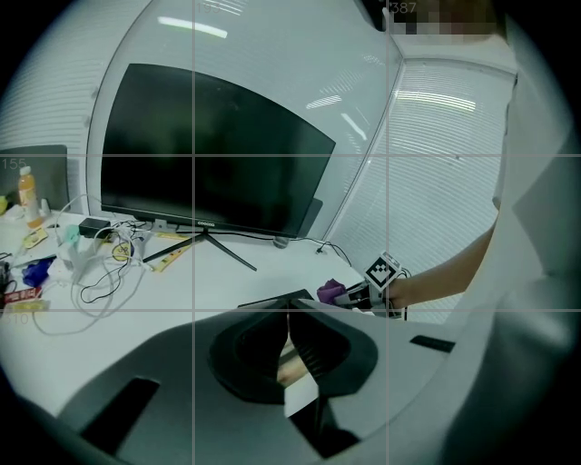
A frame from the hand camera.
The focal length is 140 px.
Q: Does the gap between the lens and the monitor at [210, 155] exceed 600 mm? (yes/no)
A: No
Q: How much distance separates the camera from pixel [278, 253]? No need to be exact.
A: 575 mm
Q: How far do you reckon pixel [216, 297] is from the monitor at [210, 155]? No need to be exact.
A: 336 mm
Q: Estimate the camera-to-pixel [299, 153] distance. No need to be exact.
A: 359 mm
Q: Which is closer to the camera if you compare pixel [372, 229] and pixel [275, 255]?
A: Pixel [275, 255]
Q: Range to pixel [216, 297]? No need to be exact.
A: 290 mm
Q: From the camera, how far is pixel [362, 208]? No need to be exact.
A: 781 mm
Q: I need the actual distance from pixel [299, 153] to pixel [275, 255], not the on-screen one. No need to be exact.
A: 387 mm
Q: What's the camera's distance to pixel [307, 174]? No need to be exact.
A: 405 mm
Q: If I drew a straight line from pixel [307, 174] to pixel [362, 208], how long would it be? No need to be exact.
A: 551 mm
